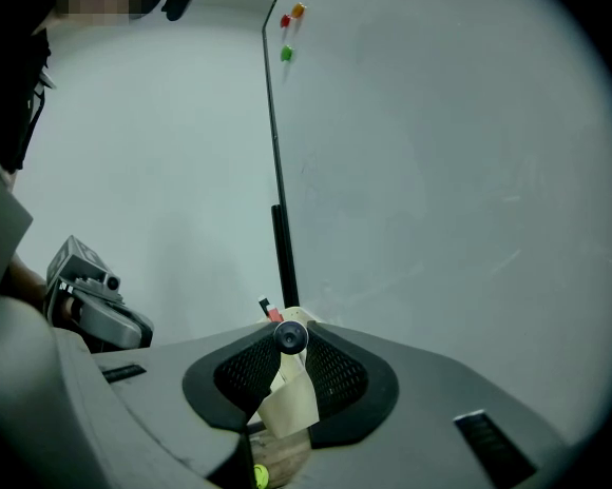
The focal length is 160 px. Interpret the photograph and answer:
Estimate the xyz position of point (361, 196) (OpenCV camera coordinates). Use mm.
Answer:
(41, -35, 113)

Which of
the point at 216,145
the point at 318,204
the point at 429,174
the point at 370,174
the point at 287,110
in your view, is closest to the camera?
the point at 429,174

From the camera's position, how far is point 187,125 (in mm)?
443

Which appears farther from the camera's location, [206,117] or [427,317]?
[206,117]

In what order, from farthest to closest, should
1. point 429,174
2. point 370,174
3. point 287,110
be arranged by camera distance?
point 287,110 → point 370,174 → point 429,174

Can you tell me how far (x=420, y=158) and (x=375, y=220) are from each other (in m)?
0.049

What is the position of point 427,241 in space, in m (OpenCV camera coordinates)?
(0.067, -0.001, 0.077)

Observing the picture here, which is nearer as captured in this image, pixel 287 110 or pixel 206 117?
pixel 287 110

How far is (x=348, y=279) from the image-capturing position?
138 mm

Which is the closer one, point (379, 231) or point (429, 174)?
point (429, 174)

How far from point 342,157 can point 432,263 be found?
0.102 metres

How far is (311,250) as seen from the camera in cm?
18.9

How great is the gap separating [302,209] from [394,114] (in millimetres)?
138

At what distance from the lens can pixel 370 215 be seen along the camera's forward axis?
0.356ft

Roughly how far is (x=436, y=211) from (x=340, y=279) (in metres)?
0.100

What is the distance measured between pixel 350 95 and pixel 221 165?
457mm

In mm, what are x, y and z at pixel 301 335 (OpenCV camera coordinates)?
(-3, 59, 95)

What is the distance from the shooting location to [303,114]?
0.512ft

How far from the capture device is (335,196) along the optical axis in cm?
13.9

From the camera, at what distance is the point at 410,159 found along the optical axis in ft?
0.248

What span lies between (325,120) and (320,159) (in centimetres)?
3.8

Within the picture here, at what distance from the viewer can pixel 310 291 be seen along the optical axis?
0.674 ft

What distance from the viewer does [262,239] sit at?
1.253 ft
